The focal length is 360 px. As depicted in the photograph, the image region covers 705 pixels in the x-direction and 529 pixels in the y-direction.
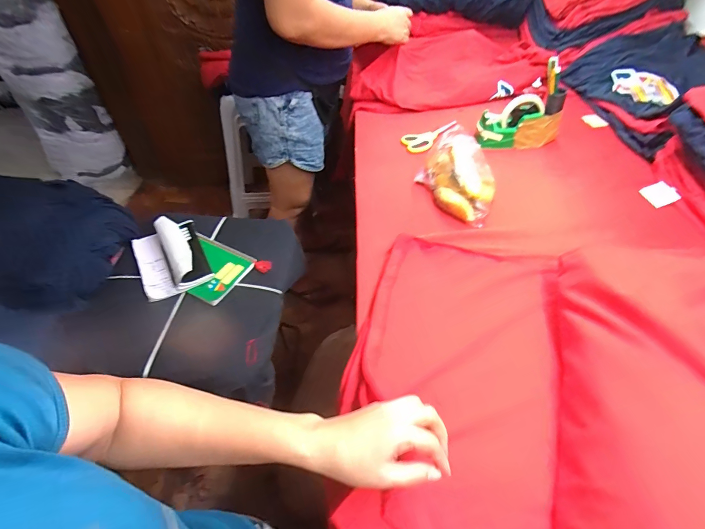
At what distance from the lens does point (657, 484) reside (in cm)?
30.4

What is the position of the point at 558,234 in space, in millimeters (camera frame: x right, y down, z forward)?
(399, -57, 694)

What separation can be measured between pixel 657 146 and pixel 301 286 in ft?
4.313

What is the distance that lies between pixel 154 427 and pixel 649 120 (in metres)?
1.113

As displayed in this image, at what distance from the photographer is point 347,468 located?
0.324 meters

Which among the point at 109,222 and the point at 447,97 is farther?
the point at 447,97

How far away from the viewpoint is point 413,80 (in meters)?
1.090

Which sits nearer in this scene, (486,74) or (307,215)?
(486,74)

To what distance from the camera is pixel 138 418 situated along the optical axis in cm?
32.3

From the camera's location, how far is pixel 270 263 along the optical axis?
0.863m

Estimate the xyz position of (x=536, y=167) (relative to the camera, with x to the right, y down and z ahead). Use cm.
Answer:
(42.1, -22.1, 82.1)

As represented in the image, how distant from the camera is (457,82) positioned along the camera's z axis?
1.056 m

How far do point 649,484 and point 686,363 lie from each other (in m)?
0.128

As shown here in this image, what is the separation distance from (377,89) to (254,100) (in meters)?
0.337

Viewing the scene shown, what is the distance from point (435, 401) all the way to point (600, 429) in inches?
6.82

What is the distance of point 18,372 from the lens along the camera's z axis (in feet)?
0.776

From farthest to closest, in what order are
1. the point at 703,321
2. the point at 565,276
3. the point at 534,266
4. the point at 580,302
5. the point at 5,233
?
1. the point at 5,233
2. the point at 534,266
3. the point at 565,276
4. the point at 580,302
5. the point at 703,321

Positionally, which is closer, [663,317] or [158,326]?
[663,317]

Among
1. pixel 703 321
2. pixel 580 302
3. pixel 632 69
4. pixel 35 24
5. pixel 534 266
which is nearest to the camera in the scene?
pixel 703 321

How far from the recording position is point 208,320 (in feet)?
2.563

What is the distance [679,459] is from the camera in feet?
1.013

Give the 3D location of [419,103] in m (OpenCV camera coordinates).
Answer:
(0.186, -0.450, 1.004)

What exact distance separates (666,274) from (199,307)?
806 millimetres
